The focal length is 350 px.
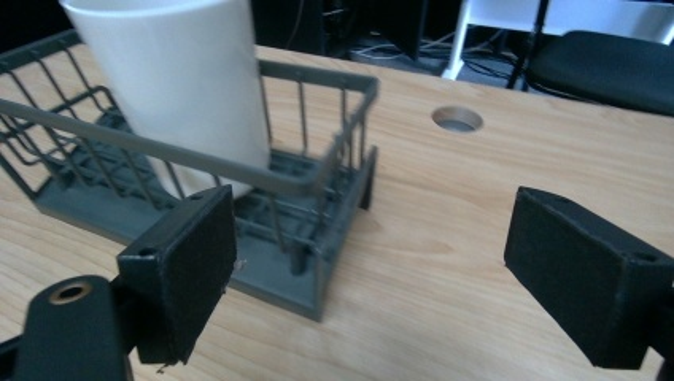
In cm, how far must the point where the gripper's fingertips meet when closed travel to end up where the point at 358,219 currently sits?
13.6

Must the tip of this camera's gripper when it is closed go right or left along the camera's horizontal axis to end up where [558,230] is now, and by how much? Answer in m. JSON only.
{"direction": "right", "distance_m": 0.041}

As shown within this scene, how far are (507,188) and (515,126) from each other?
97 millimetres

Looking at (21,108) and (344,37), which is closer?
(21,108)

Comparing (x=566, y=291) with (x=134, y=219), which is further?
(x=134, y=219)

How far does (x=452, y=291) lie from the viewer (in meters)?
0.205

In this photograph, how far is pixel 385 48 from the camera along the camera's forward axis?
197.0 cm

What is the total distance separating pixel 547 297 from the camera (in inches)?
3.19

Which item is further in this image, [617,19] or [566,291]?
[617,19]

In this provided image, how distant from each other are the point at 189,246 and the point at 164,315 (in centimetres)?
1.4

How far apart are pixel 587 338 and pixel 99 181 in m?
0.288

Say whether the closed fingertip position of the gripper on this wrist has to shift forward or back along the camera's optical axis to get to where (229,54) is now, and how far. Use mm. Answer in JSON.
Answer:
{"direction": "forward", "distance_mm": 35}

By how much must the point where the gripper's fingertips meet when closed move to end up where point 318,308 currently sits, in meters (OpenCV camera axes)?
(-0.018, 0.057, 0.071)

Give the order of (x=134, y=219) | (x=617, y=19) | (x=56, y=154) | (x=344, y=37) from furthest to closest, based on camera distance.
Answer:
(x=344, y=37)
(x=617, y=19)
(x=56, y=154)
(x=134, y=219)

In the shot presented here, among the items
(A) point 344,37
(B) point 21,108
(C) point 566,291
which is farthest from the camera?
(A) point 344,37

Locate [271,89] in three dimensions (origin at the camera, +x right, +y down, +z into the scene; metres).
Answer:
(-0.075, -0.115, 0.394)

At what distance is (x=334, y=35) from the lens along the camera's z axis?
5.702 feet

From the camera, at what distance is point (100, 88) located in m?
0.275

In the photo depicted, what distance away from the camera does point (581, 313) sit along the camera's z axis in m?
0.072

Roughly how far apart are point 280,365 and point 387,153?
0.629 ft

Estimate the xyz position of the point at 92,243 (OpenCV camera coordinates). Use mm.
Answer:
(-167, 37, 235)

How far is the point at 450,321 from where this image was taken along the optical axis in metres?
0.192

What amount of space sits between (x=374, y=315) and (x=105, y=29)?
181 mm

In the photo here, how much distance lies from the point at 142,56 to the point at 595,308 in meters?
0.159

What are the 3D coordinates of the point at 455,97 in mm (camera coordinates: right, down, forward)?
(130, -101, 376)

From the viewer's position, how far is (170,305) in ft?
0.211

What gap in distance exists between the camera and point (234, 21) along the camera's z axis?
0.143 m
